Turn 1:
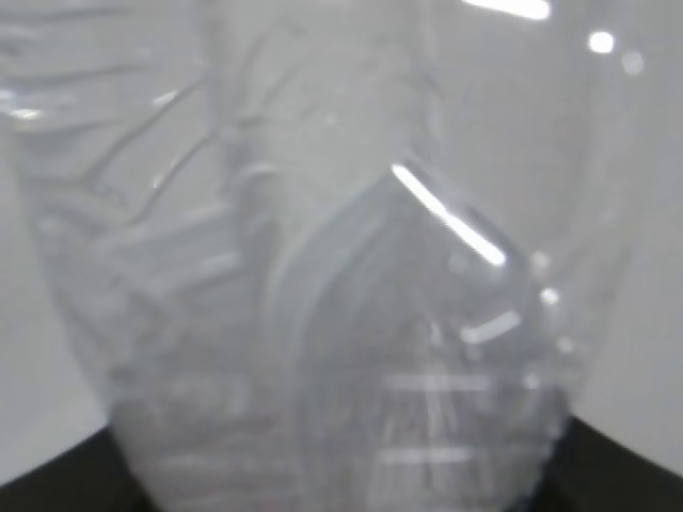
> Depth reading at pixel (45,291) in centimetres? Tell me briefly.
The depth is 27.2 cm.
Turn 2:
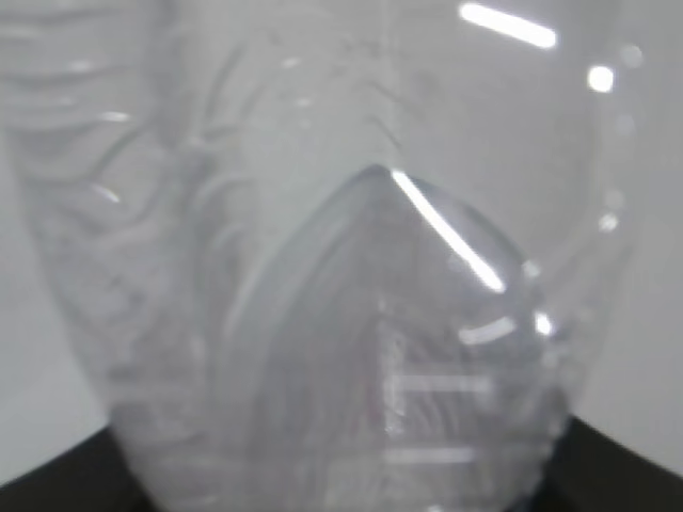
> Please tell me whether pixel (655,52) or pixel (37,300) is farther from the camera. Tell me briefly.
Looks like pixel (655,52).
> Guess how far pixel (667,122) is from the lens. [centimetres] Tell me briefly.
33.3 cm from the camera.
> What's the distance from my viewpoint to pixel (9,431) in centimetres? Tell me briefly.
26.2 cm.
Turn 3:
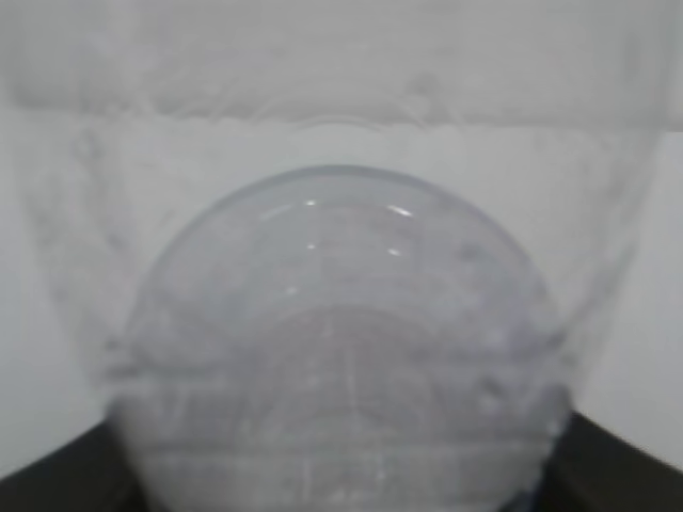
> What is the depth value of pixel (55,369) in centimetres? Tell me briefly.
That's 21.7 cm.
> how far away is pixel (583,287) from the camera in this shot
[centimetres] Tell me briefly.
I'd estimate 23.7 cm.
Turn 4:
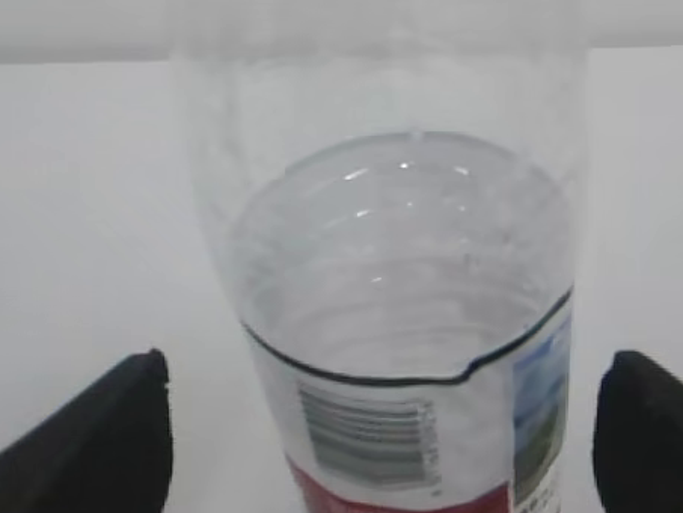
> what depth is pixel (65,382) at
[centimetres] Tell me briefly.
I'd estimate 27.7 cm.
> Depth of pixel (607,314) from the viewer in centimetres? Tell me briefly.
Approximately 26.1 cm.
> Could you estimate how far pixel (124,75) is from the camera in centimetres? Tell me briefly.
I'd estimate 45.0 cm.
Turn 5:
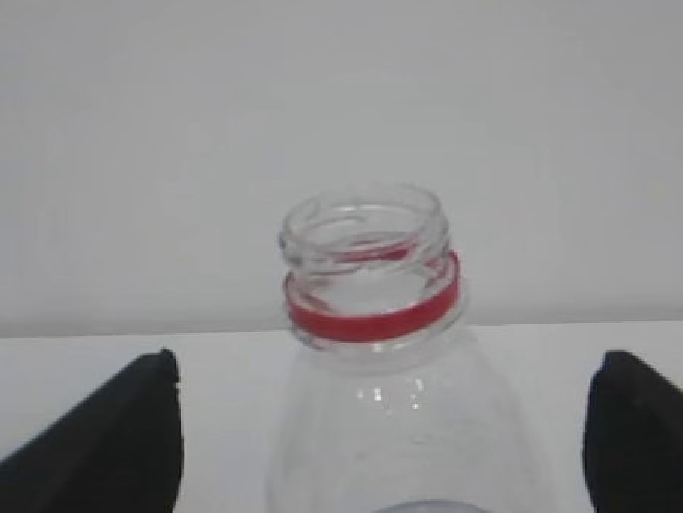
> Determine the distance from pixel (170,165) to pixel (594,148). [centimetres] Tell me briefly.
About 26.0 cm, straight-line.
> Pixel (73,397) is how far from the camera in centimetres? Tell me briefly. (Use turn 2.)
About 30.4 cm from the camera.
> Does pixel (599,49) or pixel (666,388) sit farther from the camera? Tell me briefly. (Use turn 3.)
pixel (599,49)
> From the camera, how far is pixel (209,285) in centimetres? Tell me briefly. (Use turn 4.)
30.4 cm.
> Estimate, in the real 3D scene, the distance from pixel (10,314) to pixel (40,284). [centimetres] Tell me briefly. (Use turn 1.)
2.1 cm
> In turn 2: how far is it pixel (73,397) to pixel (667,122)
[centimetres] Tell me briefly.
They're about 39.7 cm apart.
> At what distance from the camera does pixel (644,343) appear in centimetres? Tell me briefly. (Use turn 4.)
Roughly 24.9 cm from the viewpoint.
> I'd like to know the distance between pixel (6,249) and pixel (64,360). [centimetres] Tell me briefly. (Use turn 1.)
My estimate is 7.2 cm.
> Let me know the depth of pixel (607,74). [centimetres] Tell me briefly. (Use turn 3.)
Approximately 32.0 cm.
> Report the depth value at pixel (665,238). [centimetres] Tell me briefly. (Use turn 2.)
That's 32.0 cm.
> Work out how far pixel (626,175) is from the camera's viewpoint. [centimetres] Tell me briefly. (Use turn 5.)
42.6 cm.
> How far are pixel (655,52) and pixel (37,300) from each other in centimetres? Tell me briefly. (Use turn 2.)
Best guess: 40.1 cm.
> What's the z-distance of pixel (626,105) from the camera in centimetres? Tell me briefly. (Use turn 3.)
Depth: 32.4 cm.
